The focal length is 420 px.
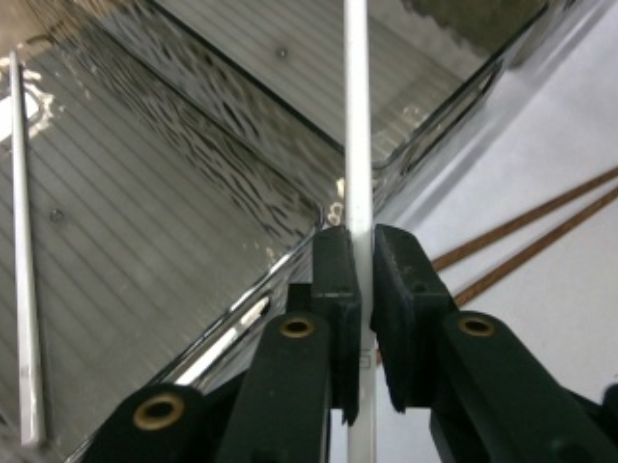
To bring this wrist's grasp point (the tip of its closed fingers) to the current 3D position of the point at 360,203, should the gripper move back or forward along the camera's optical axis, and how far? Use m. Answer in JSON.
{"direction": "back", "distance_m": 0.021}

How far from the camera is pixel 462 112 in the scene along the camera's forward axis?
241 millimetres

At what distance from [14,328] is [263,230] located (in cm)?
13.3

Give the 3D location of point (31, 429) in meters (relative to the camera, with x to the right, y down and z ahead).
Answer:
(-0.122, 0.088, 0.189)

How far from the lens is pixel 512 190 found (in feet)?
0.845

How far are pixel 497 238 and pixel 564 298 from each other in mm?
49

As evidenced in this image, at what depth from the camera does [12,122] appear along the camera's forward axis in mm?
261

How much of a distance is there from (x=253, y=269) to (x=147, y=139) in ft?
0.352

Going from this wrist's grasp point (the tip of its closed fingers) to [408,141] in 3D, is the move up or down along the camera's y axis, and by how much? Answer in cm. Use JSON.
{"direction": "up", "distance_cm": 4.6}

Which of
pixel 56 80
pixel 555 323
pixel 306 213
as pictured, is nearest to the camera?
pixel 306 213

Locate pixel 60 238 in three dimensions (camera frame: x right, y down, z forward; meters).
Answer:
(-0.135, 0.004, 0.233)

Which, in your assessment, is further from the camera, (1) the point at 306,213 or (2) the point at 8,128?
(2) the point at 8,128

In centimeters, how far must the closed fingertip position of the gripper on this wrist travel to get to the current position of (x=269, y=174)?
7.1

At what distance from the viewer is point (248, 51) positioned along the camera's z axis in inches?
11.52

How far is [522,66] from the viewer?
0.983 feet

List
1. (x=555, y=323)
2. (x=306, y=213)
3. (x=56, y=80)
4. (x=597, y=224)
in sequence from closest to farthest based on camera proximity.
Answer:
(x=306, y=213) → (x=555, y=323) → (x=597, y=224) → (x=56, y=80)

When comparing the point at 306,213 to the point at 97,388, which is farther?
the point at 97,388

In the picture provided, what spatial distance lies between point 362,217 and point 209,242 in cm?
15.8

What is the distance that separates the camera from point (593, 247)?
244mm

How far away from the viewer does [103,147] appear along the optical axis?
25.8 cm

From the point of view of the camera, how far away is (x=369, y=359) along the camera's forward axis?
0.097 m

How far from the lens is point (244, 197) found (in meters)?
0.219

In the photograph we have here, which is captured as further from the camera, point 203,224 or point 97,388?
point 203,224

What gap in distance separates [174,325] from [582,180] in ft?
0.860

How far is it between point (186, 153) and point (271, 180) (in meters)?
0.094

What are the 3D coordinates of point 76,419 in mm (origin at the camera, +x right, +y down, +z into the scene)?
(-108, 87, 197)

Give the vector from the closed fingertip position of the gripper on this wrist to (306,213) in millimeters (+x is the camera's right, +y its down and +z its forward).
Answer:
(-15, -15, 57)
